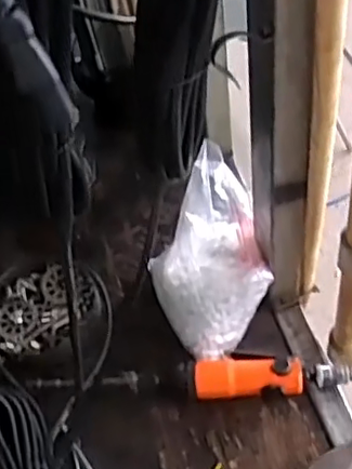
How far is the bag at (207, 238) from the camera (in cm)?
73.8
